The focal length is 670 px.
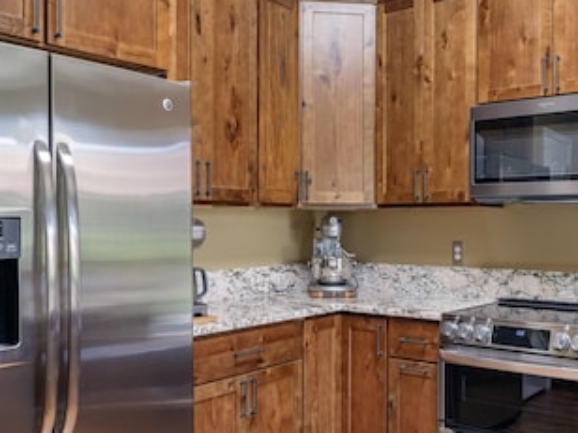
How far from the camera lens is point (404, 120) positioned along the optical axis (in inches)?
126

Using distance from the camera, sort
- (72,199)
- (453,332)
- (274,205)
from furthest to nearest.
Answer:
(274,205)
(453,332)
(72,199)

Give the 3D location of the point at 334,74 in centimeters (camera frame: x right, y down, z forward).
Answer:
(24, -71, 333)

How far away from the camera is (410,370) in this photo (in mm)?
2861

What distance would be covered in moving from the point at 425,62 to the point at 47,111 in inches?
71.8

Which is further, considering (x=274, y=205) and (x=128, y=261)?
(x=274, y=205)

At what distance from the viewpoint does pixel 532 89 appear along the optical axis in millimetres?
2757

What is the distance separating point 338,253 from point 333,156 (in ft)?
1.79

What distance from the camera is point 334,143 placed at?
332 centimetres

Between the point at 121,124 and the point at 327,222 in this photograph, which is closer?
the point at 121,124

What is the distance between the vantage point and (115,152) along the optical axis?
6.83 feet

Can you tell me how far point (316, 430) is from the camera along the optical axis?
301 cm

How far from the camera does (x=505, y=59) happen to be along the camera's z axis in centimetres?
285

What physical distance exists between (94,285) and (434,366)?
1.46 meters

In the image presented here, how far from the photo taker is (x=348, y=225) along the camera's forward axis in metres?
3.90

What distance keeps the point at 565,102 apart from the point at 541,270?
0.87 metres

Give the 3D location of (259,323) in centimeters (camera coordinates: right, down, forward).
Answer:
(-11, 43, 273)

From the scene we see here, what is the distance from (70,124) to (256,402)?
1356mm

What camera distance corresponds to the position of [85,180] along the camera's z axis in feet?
6.56

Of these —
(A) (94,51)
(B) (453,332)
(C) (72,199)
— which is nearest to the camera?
(C) (72,199)

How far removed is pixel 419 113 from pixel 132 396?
5.98 feet

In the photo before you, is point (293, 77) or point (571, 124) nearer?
point (571, 124)

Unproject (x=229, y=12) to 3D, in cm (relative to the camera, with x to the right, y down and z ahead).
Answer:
(-25, -90, 301)
